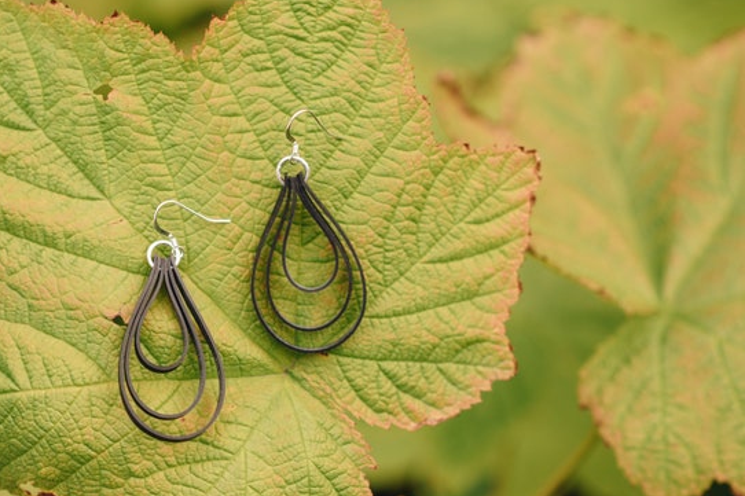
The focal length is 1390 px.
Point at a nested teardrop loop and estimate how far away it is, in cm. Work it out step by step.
Location: (188, 352)
Endpoints: (161, 241), (179, 441)
Apparent span = √((179 - 161)² + (441 - 241)²) = 201 px
True span ≈ 4.8 cm
Depth = focal length · true span / apparent span = 1390 · 4.8 / 201 = 33.2 cm
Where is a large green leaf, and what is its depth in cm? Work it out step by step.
Location: (649, 235)
Endpoints: (608, 25), (694, 491)
Apparent span = √((694 - 608)² + (491 - 25)²) = 474 px
True span ≈ 14.2 cm
Depth = focal length · true span / apparent span = 1390 · 14.2 / 474 = 41.6 cm
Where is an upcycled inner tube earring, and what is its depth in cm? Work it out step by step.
Location: (307, 268)
Endpoints: (290, 117), (315, 351)
Apparent span = √((315 - 290)² + (351 - 117)²) = 235 px
True span ≈ 5.8 cm
Depth = focal length · true span / apparent span = 1390 · 5.8 / 235 = 34.3 cm
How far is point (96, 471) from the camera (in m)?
0.333
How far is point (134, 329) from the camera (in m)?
0.329
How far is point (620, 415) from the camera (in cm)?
38.5
